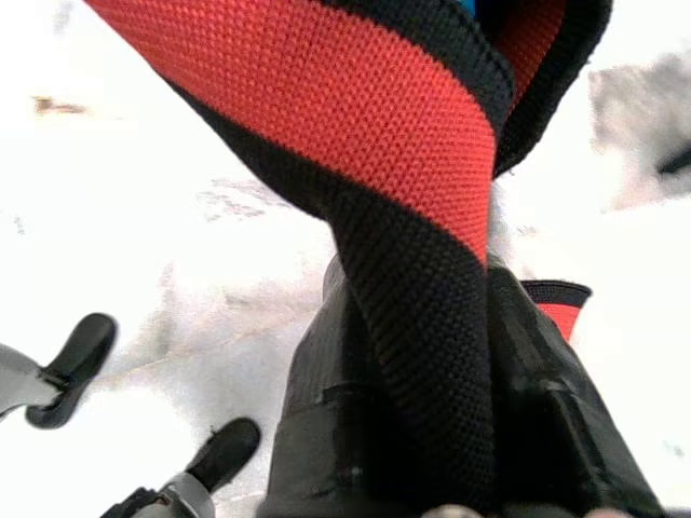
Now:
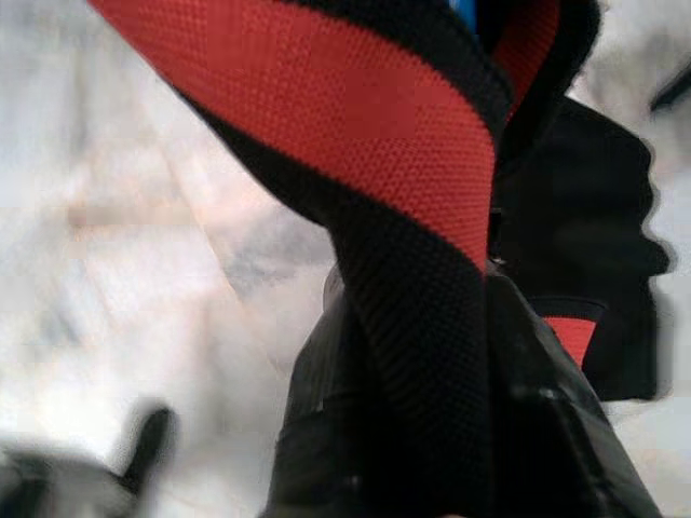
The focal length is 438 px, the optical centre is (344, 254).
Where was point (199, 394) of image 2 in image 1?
[146, 312]
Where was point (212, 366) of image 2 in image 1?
[164, 287]
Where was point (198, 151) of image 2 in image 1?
hidden
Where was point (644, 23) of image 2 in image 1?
[658, 44]
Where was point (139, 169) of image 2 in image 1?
[122, 67]
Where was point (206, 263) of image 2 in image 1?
[177, 183]
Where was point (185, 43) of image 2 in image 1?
on the gripper
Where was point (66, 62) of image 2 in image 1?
out of view
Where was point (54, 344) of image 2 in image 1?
out of view
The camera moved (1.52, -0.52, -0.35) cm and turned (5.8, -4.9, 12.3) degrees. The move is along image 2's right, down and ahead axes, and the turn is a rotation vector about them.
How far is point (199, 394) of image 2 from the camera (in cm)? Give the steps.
Same point in image 1: (146, 312)
Lens distortion: small
Corrected for the turn = (146, 312) rotated by (-5.8, 4.9, -12.3) degrees = (207, 392)
Parallax in x = 207 − 199 = 8 px, too small to triangulate
Depth by eye ≈ 76.5 cm
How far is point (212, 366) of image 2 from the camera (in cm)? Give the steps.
Same point in image 1: (164, 287)
Lens distortion: small
Corrected for the turn = (164, 287) rotated by (-5.8, 4.9, -12.3) degrees = (219, 363)
Parallax in x = 219 − 212 = 7 px, too small to triangulate
Depth by eye ≈ 77.9 cm
